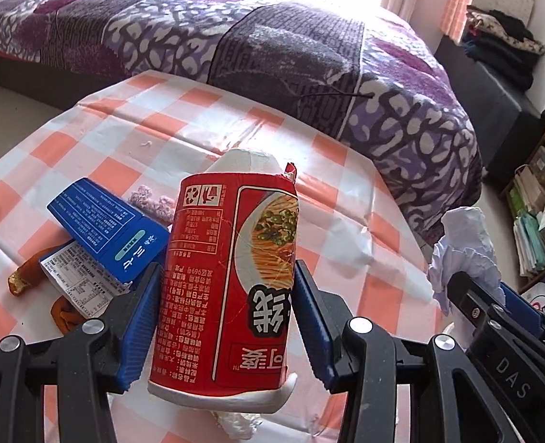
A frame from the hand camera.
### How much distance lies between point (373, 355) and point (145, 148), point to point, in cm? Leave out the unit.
35.5

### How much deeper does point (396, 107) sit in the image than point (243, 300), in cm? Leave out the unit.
36.3

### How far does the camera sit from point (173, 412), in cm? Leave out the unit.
19.5

